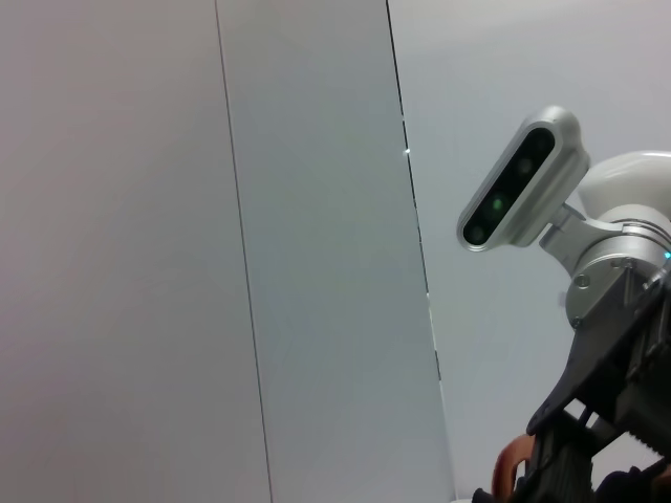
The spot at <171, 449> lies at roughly 568 millimetres from the camera.
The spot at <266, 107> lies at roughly 747 millimetres from the camera.
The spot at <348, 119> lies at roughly 868 millimetres from the camera.
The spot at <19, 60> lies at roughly 511 millimetres from the camera.
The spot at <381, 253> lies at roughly 891 millimetres from the camera.
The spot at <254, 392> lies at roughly 665 millimetres from the camera.
